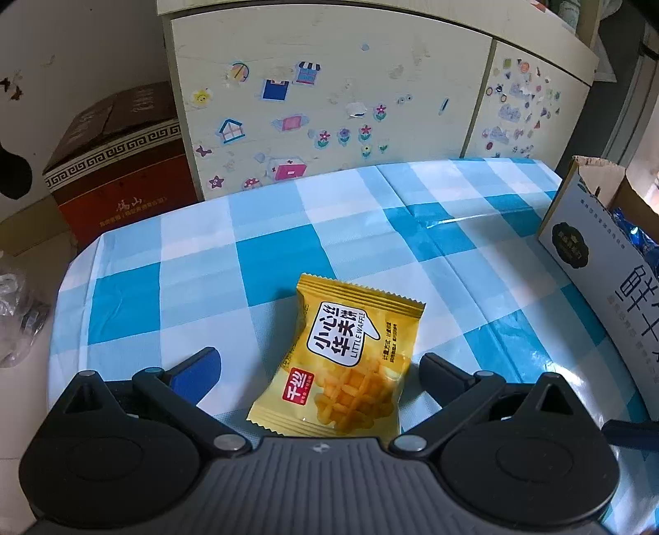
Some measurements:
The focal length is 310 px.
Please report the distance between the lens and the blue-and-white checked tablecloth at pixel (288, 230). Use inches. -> around 8.1in
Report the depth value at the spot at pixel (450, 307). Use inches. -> around 6.7in
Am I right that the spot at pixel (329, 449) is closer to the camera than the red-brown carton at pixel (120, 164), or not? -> yes
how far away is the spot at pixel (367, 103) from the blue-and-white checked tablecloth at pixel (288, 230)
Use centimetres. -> around 11.9cm
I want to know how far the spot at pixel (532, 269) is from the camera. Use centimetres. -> around 19.4cm
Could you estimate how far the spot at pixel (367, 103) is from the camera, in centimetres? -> around 20.9cm
